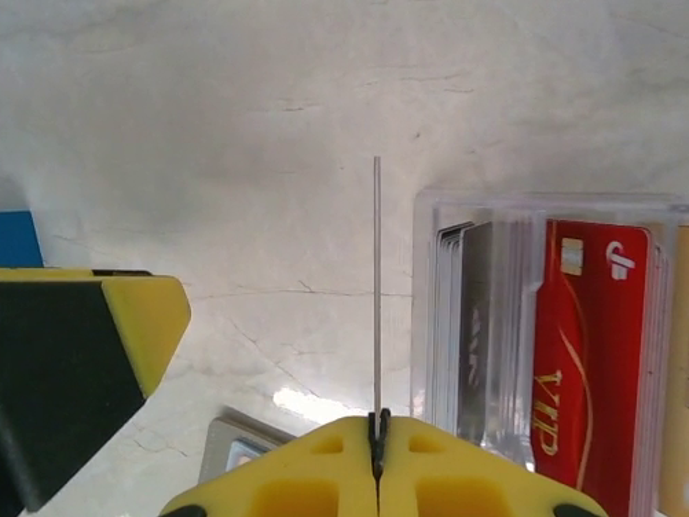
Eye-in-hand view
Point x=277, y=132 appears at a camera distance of 239 mm.
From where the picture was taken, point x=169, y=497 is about 287 mm away.
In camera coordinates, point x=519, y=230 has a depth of 203 mm.
